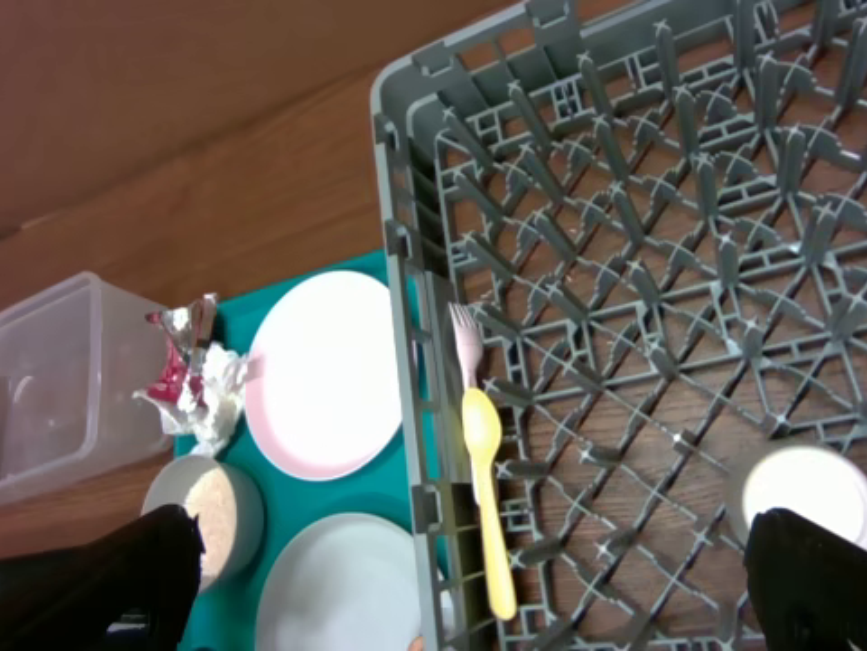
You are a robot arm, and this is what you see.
How far from the tips of my gripper is the yellow spoon?
A. 12.6 inches
B. 20.5 inches
C. 33.5 inches
=> A
How far from the tips of my gripper is the grey rack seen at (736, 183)?
A. 15.8 inches
B. 31.5 inches
=> A
